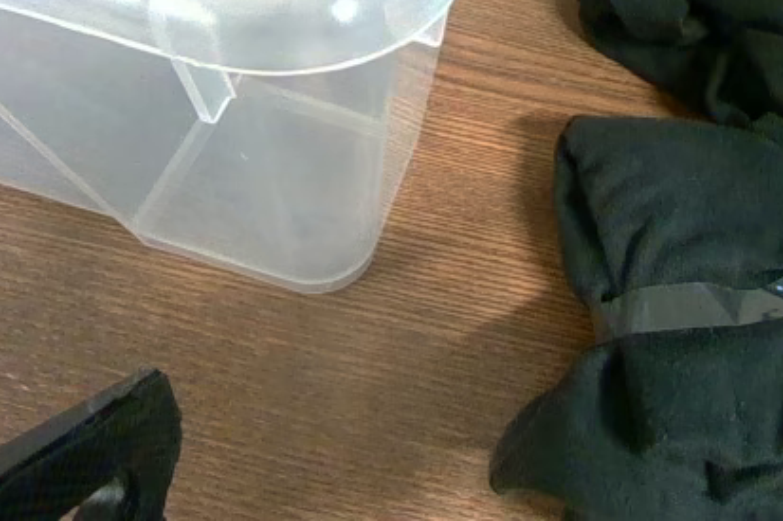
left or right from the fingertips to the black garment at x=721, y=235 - right
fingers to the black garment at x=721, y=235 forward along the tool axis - 9 centimetres
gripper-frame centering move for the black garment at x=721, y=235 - 8 centimetres to the right, 2 centimetres down
